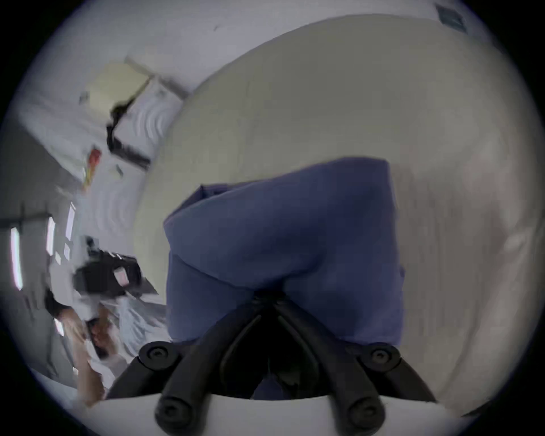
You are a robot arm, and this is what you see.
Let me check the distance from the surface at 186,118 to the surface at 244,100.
roughly 418 millimeters
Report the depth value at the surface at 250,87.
The surface at 250,87 sits about 232 millimeters away.
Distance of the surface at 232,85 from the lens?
Depth: 306 millimeters.
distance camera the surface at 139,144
Around 738 millimeters.
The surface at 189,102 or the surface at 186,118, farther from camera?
The more distant is the surface at 189,102.
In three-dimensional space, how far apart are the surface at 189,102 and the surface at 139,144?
464 millimeters
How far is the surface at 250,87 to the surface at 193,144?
Somewhere around 165 millimeters.
